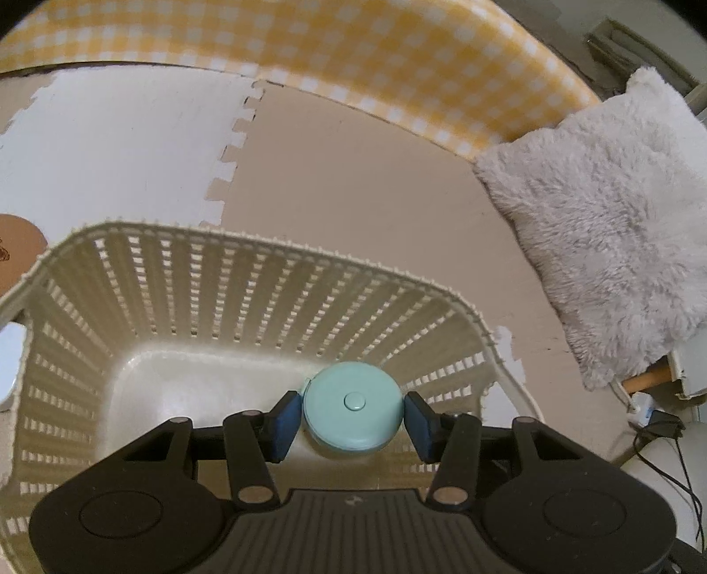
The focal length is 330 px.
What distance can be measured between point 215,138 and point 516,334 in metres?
0.35

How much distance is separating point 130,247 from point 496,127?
1.539ft

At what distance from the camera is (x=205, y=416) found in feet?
0.53

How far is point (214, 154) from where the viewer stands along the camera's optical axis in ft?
0.78

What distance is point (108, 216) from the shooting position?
17.8cm

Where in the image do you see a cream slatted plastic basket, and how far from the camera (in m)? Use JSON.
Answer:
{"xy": [248, 283], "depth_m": 0.124}

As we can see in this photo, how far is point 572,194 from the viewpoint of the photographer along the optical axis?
0.999 ft

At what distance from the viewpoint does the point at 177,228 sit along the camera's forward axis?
95mm

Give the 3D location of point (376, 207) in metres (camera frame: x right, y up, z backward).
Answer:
(0.022, 0.106, -0.291)

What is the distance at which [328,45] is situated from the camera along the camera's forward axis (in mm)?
268

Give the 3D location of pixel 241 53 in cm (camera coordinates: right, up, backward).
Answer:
(-12.7, 30.8, -26.8)

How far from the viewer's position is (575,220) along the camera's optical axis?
0.31 meters

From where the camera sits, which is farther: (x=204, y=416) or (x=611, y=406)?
(x=611, y=406)

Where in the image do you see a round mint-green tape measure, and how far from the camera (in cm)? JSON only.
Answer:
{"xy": [352, 413], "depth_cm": 13.8}

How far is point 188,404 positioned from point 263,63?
1.220 ft

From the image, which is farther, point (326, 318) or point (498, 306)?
point (498, 306)

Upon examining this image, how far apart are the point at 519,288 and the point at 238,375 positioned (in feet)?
1.04

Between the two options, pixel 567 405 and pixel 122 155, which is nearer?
pixel 122 155

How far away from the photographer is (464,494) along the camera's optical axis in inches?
2.37
